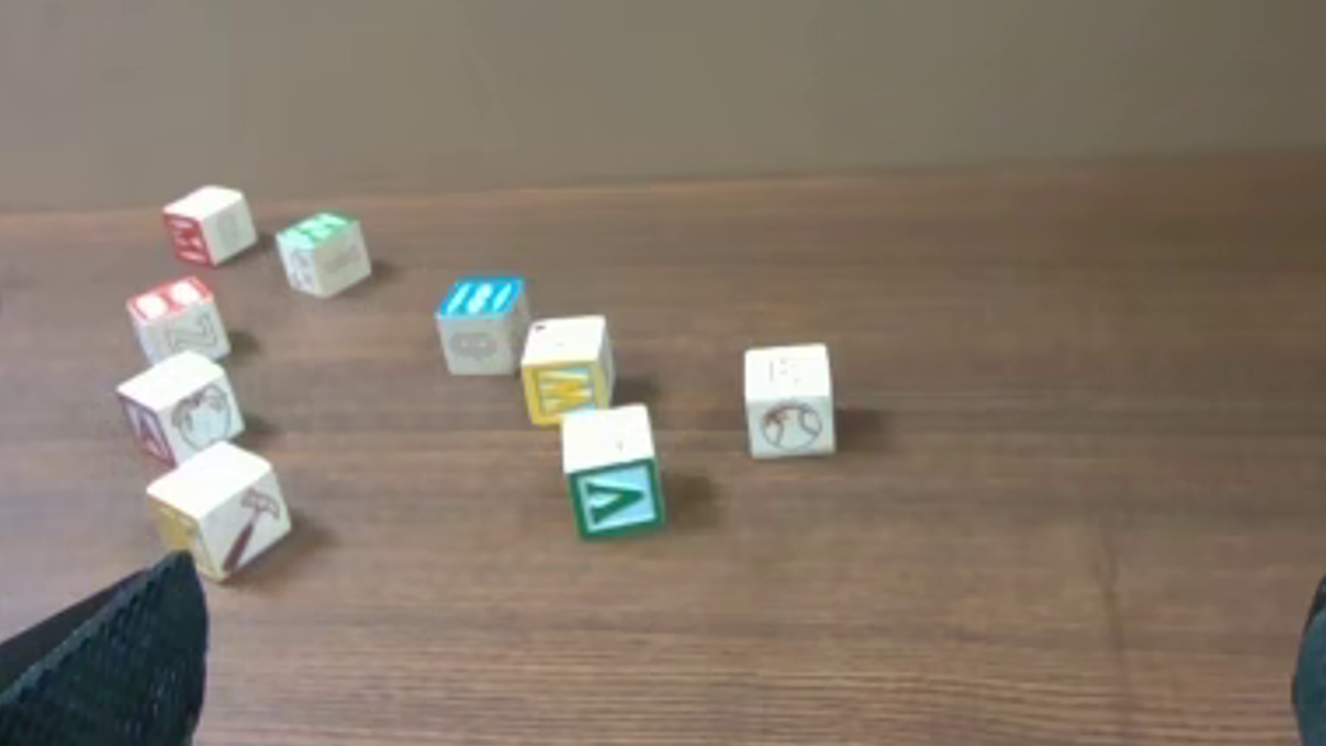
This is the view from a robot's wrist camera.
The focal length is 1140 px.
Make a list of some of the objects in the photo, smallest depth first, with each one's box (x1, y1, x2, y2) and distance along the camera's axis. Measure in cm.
white letter cube: [560, 406, 665, 539]; 36.7 cm
white letter cube: [147, 441, 290, 581]; 36.9 cm
white letter cube: [745, 343, 836, 459]; 39.9 cm
white letter cube: [521, 315, 612, 427]; 42.6 cm
white letter cube: [119, 350, 241, 466]; 43.0 cm
white letter cube: [437, 277, 532, 375]; 46.3 cm
white letter cube: [129, 277, 231, 364]; 49.0 cm
white letter cube: [276, 214, 371, 298]; 54.6 cm
white letter cube: [164, 186, 255, 266]; 58.8 cm

